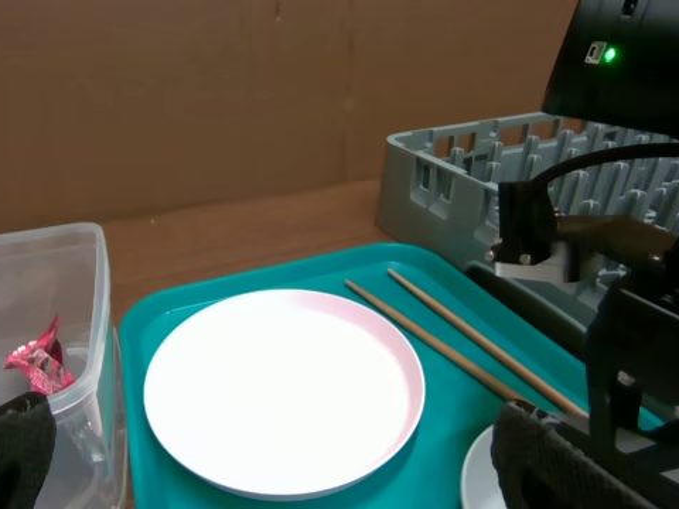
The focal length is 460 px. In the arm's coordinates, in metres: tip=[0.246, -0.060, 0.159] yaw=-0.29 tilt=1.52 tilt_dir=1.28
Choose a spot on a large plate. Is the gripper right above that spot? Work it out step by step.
Large plate: at (282, 389)
Going straight down, the gripper lands: below the picture
Offset right in the picture ≈ 0.001 m
Offset up in the picture ≈ 0.165 m
Picture right, in the arm's axes = (cos(yaw), sin(yaw)) = (cos(-0.29), sin(-0.29)) = (0.958, -0.286)
Picture up, in the arm's axes = (-sin(yaw), cos(yaw)) = (0.286, 0.958)
Move = offset right × picture right + offset up × picture up = 0.001 × (0.958, -0.286) + 0.165 × (0.286, 0.958) = (0.048, 0.158) m
Target = tip + move = (0.246, -0.060) + (0.048, 0.158) = (0.294, 0.098) m
Length of the move = √(0.048² + 0.158²) = 0.165 m
Lined up (within 0.02 m)? 0.165 ≥ 0.02, so no
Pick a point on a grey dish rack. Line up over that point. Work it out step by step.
Grey dish rack: at (443, 178)
Going straight down, the gripper lands: below the picture
Offset right in the picture ≈ 0.157 m
Offset up in the picture ≈ 0.351 m
Picture right, in the arm's axes = (cos(yaw), sin(yaw)) = (cos(-0.29), sin(-0.29)) = (0.958, -0.286)
Picture up, in the arm's axes = (-sin(yaw), cos(yaw)) = (0.286, 0.958)
Move = offset right × picture right + offset up × picture up = 0.157 × (0.958, -0.286) + 0.351 × (0.286, 0.958) = (0.251, 0.291) m
Target = tip + move = (0.246, -0.060) + (0.251, 0.291) = (0.497, 0.231) m
Length of the move = √(0.251² + 0.291²) = 0.384 m
Lined up before moving (within 0.02 m)? 0.384 ≥ 0.02, so no
